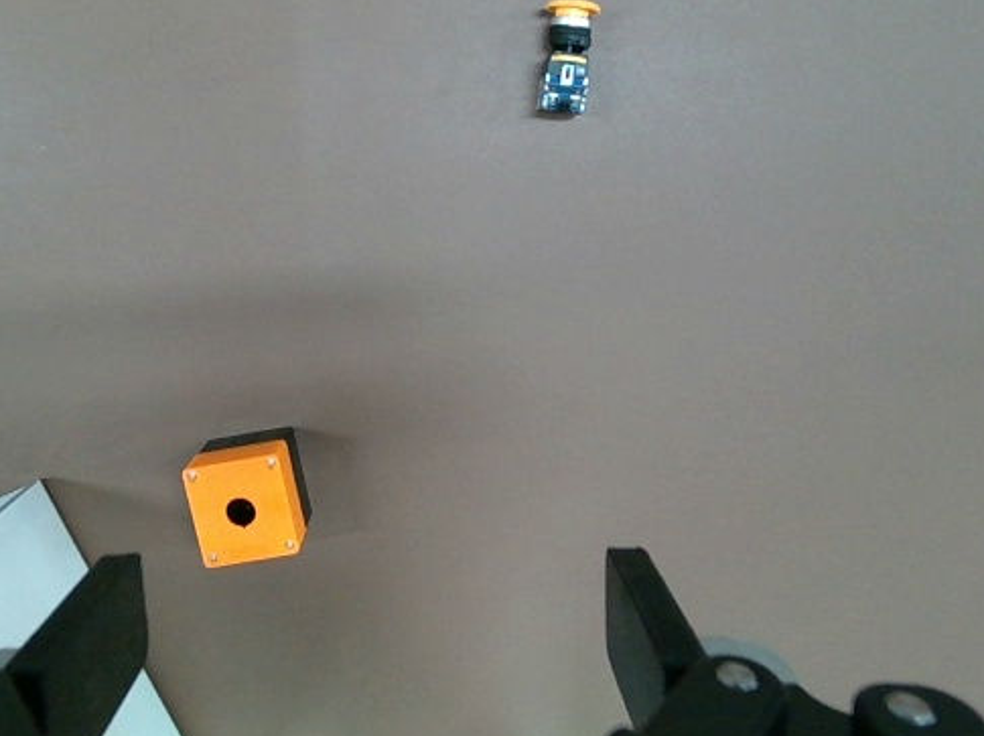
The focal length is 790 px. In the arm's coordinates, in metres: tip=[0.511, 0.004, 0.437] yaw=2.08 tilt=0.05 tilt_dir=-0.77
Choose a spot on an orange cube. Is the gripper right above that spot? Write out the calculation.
Orange cube: pixel (244, 503)
Where the gripper would land: (432, 281)
Error right in the picture ≈ -0.140 m
Error up in the picture ≈ -0.157 m
Picture right, in the arm's axes = (cos(yaw), sin(yaw)) = (cos(2.08), sin(2.08)) = (-0.487, 0.873)
Picture up, in the arm's axes = (-sin(yaw), cos(yaw)) = (-0.873, -0.487)
Move = error right × picture right + error up × picture up = -0.140 × (-0.487, 0.873) + (-0.157) × (-0.873, -0.487) = (0.205, -0.046) m
Target = tip + move = (0.511, 0.004) + (0.205, -0.046) = (0.716, -0.042) m
Length of the move = √(0.205² + (-0.046)²) = 0.210 m
Lined up (within 0.02 m)? 0.210 ≥ 0.02, so no
